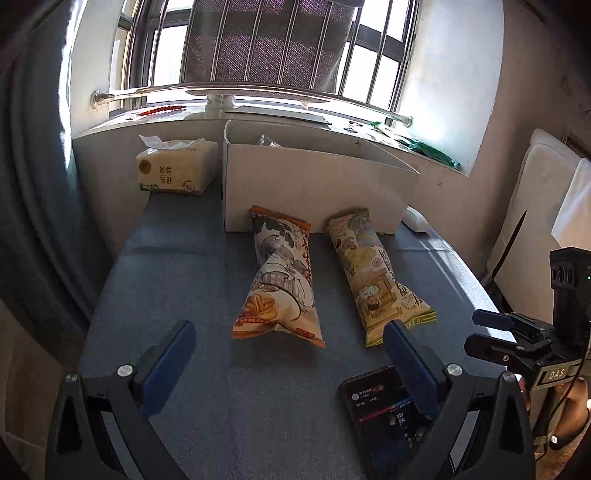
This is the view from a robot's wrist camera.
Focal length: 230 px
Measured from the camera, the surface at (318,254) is 29.2 cm away.
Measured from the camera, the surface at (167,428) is 11.2 cm away.
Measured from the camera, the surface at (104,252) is 49.3 cm away.
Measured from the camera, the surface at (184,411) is 12.6 cm away.
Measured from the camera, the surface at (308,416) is 14.2 cm away.
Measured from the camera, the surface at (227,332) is 18.8 cm away.
